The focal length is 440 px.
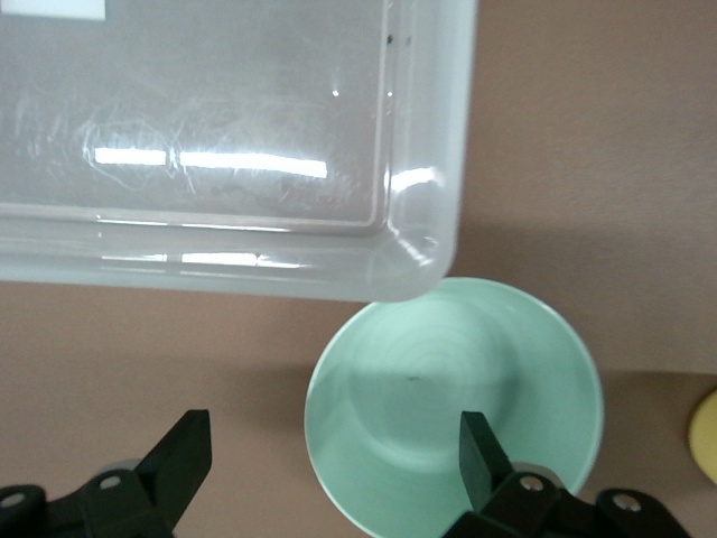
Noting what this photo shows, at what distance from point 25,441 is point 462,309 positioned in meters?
0.233

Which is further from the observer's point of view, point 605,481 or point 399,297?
point 605,481

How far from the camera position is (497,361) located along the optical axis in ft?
0.708

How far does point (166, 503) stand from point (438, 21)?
0.695 ft

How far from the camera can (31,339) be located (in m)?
0.215

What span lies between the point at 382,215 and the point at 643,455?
18.5 cm

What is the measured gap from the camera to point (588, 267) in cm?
21.2

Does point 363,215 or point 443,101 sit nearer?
point 443,101

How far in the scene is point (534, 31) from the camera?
0.197 metres

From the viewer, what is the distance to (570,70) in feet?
0.655

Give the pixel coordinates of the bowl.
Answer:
[454, 405]

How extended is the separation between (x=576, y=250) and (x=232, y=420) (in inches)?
7.56

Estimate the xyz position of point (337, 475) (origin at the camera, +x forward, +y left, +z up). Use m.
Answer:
(0.195, 0.011, -0.091)

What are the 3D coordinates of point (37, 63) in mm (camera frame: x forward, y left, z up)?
(200, 151, 98)

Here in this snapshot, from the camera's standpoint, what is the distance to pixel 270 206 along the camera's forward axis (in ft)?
0.687

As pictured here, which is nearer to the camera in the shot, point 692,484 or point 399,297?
point 399,297

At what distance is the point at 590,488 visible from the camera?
0.228 metres

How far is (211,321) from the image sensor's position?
0.704 ft
